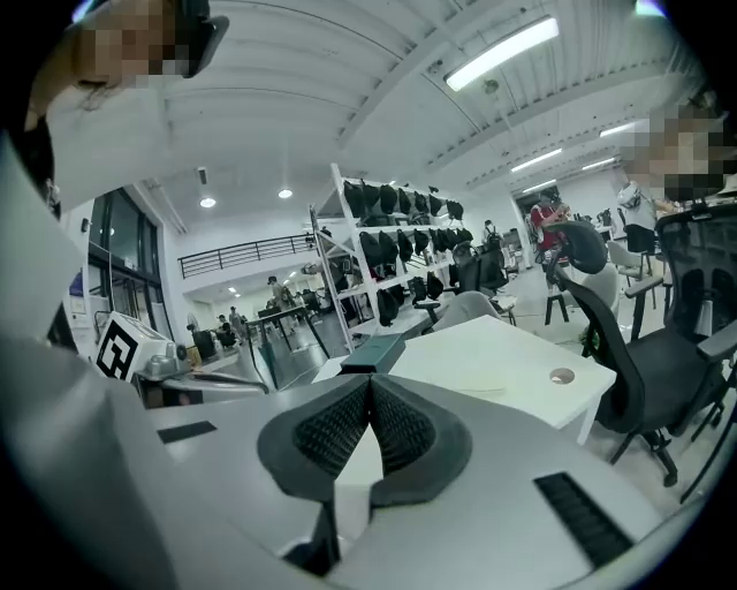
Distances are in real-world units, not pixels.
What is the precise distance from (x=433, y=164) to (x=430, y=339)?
3.558 m

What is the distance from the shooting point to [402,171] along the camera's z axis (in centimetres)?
298.0

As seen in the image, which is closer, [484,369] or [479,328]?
[484,369]

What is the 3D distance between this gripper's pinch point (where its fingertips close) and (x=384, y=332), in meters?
1.152

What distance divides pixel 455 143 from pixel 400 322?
3209mm

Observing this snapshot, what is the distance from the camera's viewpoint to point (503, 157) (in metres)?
2.715

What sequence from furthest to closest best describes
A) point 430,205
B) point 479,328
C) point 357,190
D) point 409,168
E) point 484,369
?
point 409,168 → point 430,205 → point 357,190 → point 479,328 → point 484,369

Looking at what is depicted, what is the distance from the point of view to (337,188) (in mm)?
1165

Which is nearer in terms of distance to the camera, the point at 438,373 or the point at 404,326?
the point at 438,373

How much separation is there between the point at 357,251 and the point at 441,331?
2.438 feet

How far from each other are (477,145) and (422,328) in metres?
3.169

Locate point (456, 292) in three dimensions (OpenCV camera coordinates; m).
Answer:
(0.951, 0.029, 1.790)

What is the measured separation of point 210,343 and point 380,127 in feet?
19.618

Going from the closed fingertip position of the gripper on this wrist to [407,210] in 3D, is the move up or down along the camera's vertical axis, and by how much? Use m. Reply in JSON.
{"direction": "up", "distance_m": 0.796}

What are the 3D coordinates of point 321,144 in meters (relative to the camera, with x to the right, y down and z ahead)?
(-0.627, -1.908, 1.870)

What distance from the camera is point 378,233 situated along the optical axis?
4.268 feet

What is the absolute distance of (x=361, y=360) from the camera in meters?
0.558

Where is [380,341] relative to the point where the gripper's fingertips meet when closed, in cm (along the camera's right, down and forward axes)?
(5.1, 15.5, 56.9)

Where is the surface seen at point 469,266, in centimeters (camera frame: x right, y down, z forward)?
(77.6, -17.6, 124.4)

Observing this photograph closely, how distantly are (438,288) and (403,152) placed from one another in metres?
2.437

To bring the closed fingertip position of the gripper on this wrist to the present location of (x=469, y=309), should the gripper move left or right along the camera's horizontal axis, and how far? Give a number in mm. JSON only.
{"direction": "right", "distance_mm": 737}

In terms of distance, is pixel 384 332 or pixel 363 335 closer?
pixel 384 332

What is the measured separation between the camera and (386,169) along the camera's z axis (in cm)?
283.4

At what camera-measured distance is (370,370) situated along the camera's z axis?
510 mm

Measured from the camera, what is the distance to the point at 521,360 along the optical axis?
36.2 cm

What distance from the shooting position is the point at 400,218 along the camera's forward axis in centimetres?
177.9

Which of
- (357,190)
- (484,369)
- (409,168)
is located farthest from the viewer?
(409,168)
